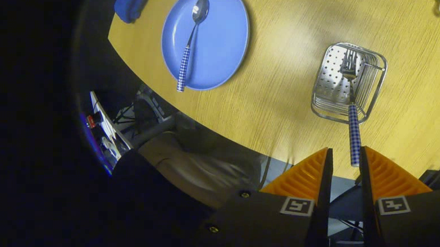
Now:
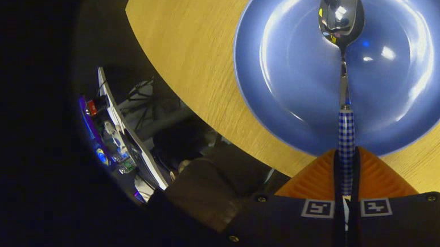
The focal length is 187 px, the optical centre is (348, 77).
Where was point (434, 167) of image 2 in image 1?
[276, 103]
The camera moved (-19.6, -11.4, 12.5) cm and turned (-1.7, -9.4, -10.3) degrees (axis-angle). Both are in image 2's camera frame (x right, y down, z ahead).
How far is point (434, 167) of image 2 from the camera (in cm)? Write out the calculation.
Same point in image 1: (276, 103)
Lens distortion: too large to triangulate
Depth by eye ≈ 20.4 cm
